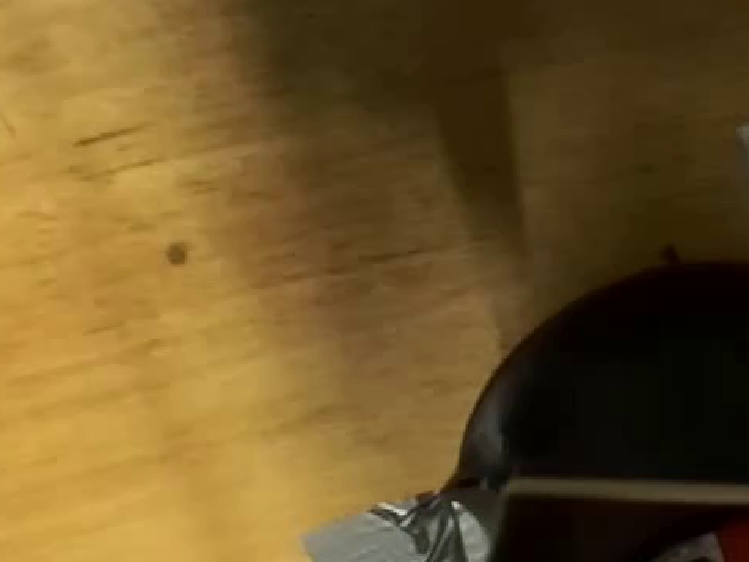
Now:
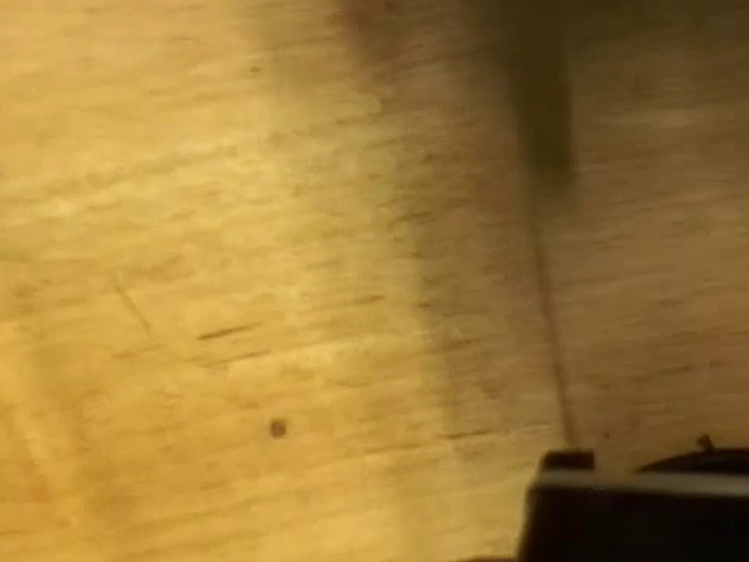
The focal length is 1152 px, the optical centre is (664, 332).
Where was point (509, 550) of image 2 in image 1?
[453, 391]
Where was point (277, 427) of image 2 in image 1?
[177, 253]
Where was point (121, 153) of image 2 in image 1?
out of view
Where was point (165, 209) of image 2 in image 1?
out of view
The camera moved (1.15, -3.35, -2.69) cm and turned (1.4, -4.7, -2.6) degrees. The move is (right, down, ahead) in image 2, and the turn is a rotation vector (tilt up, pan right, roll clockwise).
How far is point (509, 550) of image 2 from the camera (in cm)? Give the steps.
Match in image 1: (453, 391)
Lens distortion: small
Corrected for the turn = (453, 391) rotated by (-1.4, 4.7, 2.6) degrees = (546, 411)
Disparity in y = 411 − 550 = -139 px
Pixels from centre = 411 − 332 = 79 px
Depth = (focal length × move down − pixels from centre × move ahead) ÷ disparity = (1152 × (-3.35) − 79 × (-2.69)) ÷ (-139) = (-3859.2 − (-212.51)) ÷ (-139) = -3646.69 ÷ (-139) = 26.2 cm
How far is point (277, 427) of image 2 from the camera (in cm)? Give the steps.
Match in image 1: (177, 253)
Lens distortion: small
Corrected for the turn = (177, 253) rotated by (-1.4, 4.7, 2.6) degrees = (289, 264)
Disparity in y = 264 − 427 = -163 px
Pixels from centre = 264 − 332 = -68 px
Depth = (focal length × move down − pixels from centre × move ahead) ÷ disparity = (1152 × (-3.35) − (-68) × (-2.69)) ÷ (-163) = (-3859.2 − 182.92) ÷ (-163) = -4042.12 ÷ (-163) = 24.8 cm
